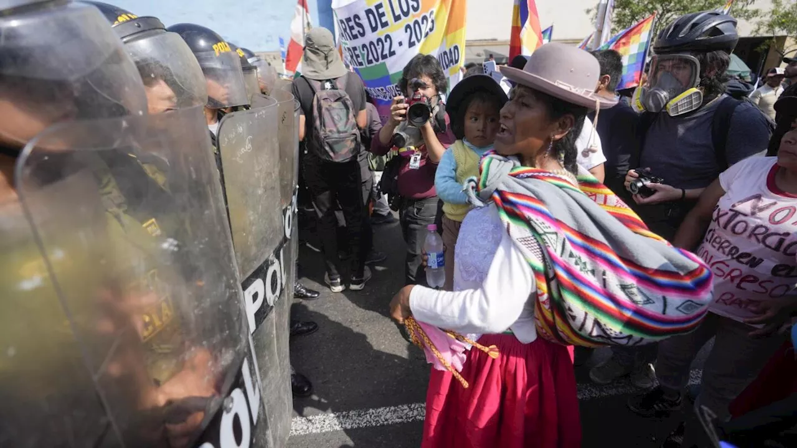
Give me the depth of the wide-brimmed brown hat.
A. 32.1 centimetres
B. 63.9 centimetres
C. 127.3 centimetres
D. 16.1 centimetres
C
Depth of the spot at pixel (27, 224) from the viewer?
A. 60.3 centimetres
B. 30.1 centimetres
A
please estimate depth for the camouflage backpack near (333, 121)
A. 130.9 centimetres
B. 280.2 centimetres
C. 599.8 centimetres
D. 1284.3 centimetres
B
Distance, the wide-brimmed brown hat near (562, 75) to the camouflage backpack near (333, 121)?
A. 250.6 centimetres
B. 172.2 centimetres
B
